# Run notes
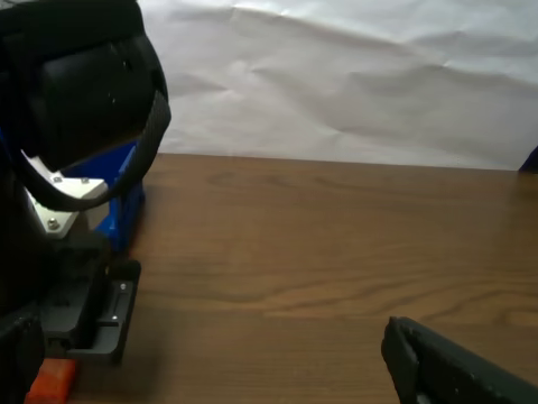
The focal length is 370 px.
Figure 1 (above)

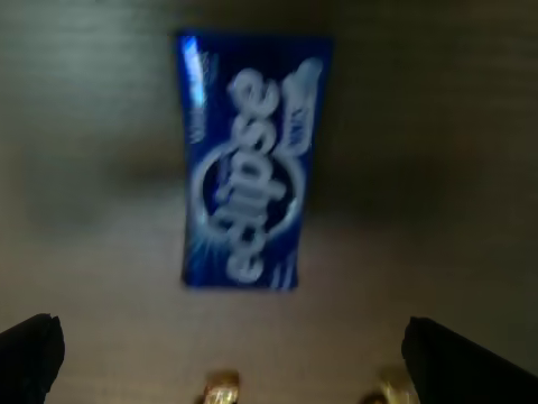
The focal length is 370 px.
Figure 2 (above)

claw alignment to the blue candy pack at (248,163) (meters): right by 0.002 / up by 0.038
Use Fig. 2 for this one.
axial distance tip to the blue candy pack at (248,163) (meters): 0.017
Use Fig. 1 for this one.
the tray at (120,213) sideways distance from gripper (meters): left by 0.098
